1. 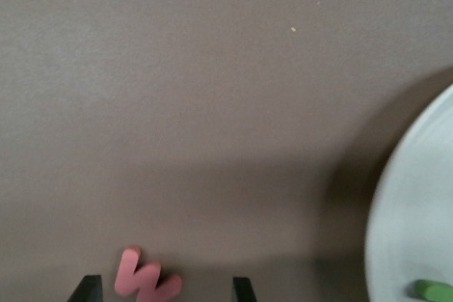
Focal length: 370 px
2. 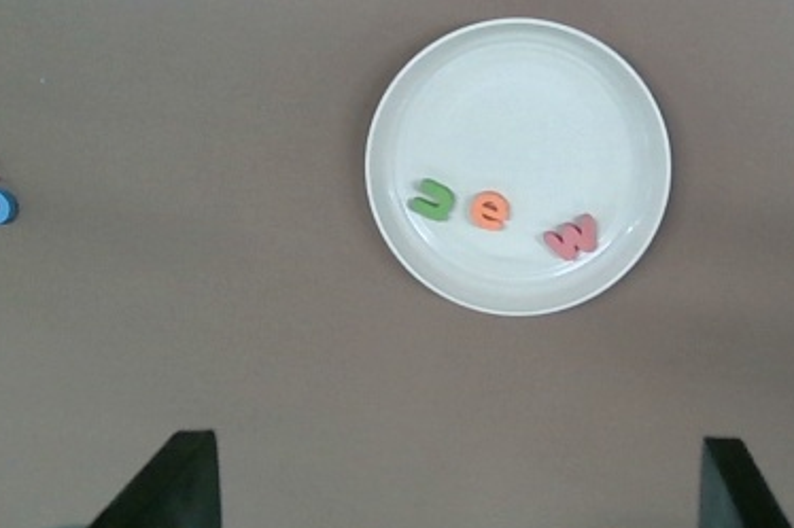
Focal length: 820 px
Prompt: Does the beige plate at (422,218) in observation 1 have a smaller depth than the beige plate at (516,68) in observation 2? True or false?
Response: True.

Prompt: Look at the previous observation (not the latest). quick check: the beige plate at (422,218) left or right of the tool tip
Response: Right.

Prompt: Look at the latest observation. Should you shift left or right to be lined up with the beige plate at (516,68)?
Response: Right.

